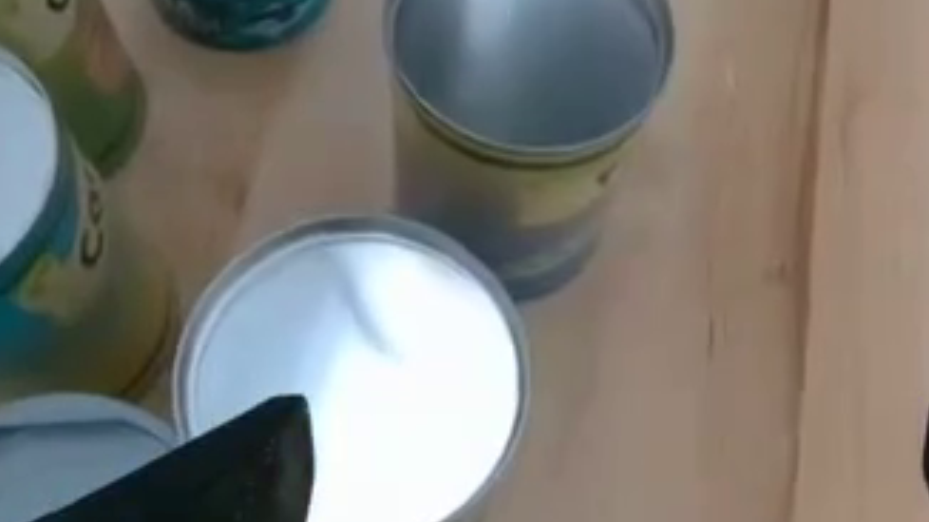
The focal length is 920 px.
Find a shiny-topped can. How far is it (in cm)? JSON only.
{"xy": [354, 318], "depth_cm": 18.5}
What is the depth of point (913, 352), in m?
0.303
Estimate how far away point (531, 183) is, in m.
0.215
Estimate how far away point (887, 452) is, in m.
0.288
